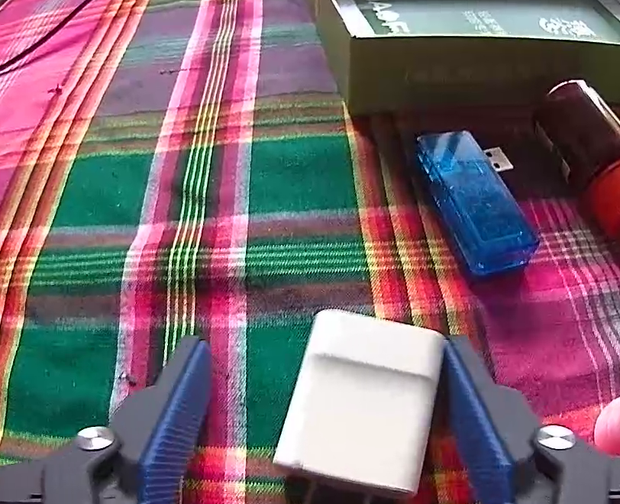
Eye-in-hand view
> In terms of distance from the camera, by what margin does point (185, 49) exceed point (583, 421) (m)?
0.113 metres
> Can you tell how far point (172, 211) is from the camera (m)?
0.162 metres
> how far is point (214, 67) from point (185, 49) in real life
Answer in m.
0.029 metres
> I'm wondering how far point (227, 194) is from point (389, 344). Answer in m.
0.084 metres
> In terms of distance to the camera, which is greater: point (214, 67) or point (227, 194)?
Point (214, 67)
> How far apart, point to point, are point (172, 211) and point (327, 176) (m)?
0.057 metres
